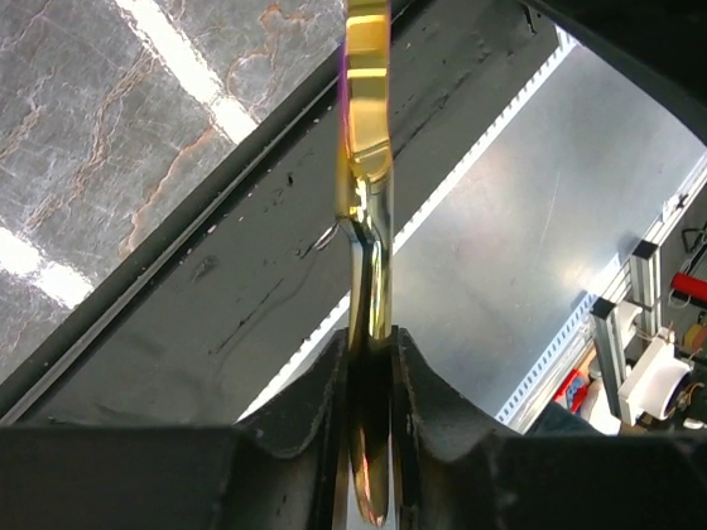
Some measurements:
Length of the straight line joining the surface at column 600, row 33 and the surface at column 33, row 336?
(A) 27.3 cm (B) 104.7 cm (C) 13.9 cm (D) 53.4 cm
(A) 27.3 cm
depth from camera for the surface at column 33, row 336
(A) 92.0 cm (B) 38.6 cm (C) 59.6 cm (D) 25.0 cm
(D) 25.0 cm
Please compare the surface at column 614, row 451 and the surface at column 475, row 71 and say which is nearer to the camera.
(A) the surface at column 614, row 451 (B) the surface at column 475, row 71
(A) the surface at column 614, row 451
